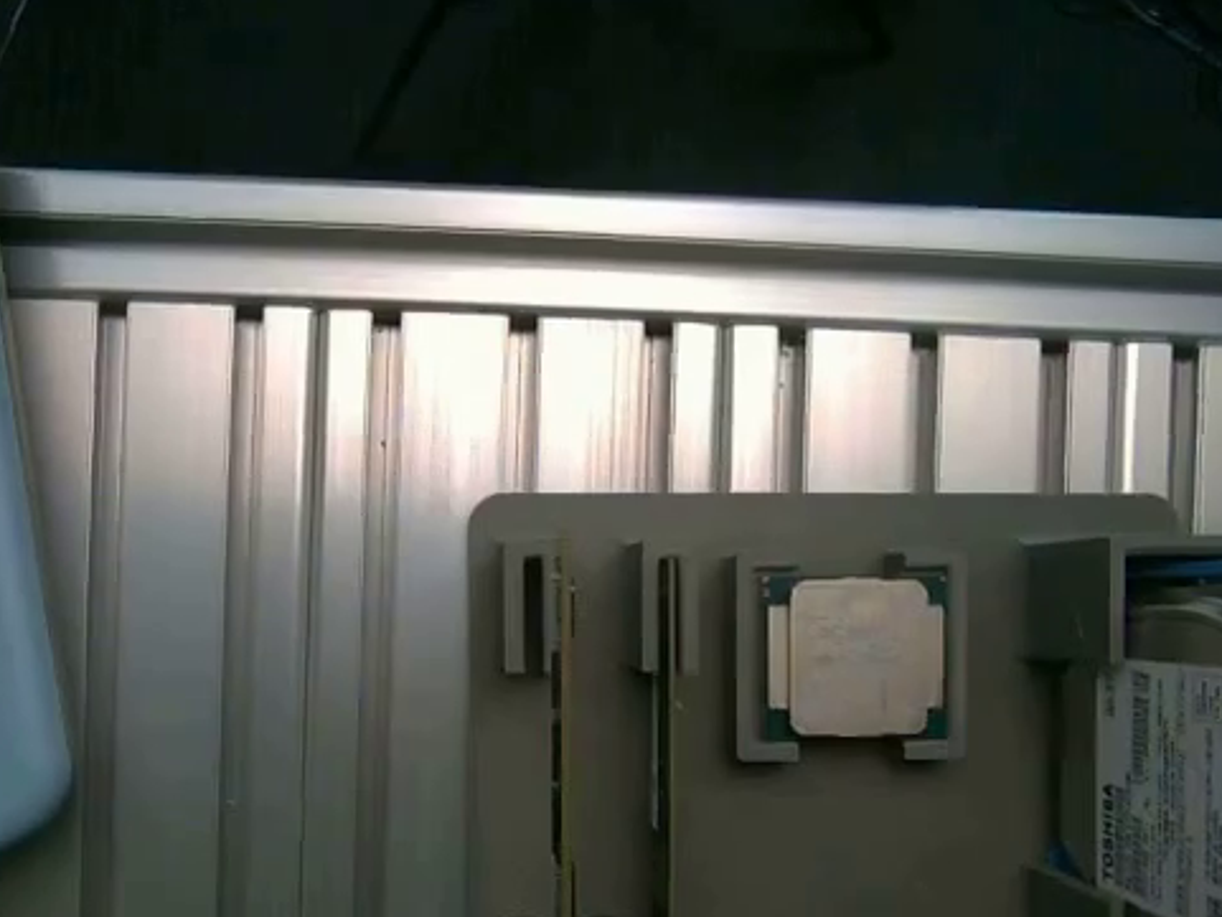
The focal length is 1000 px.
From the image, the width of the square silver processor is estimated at 5 cm.
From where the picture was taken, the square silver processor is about 27 cm away.
